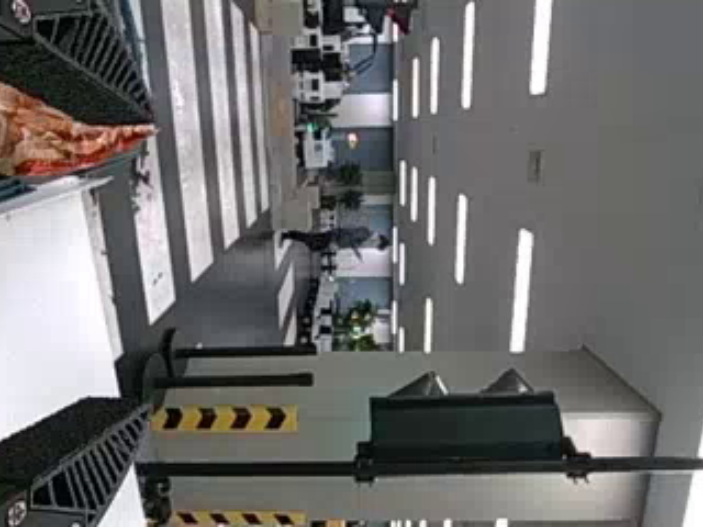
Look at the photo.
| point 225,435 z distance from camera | 259.8 centimeters. |
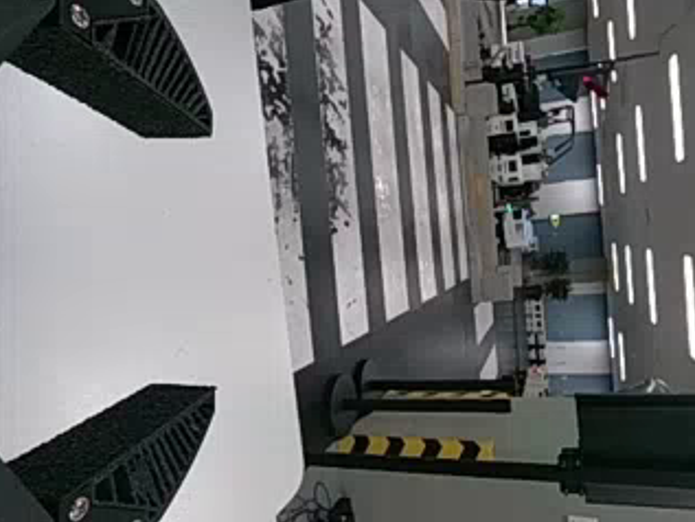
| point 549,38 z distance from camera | 1258.6 centimeters. |
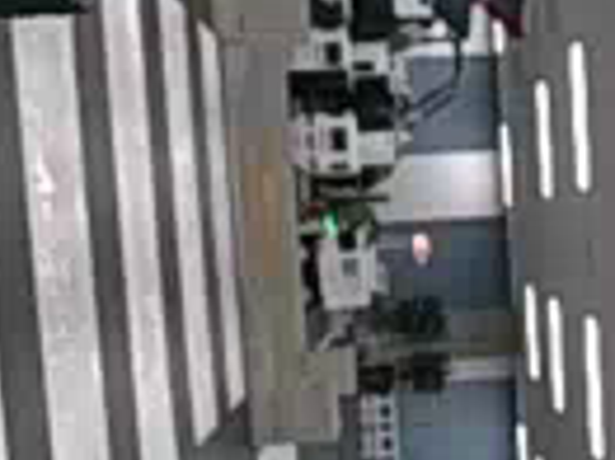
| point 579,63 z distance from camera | 848.6 centimeters. |
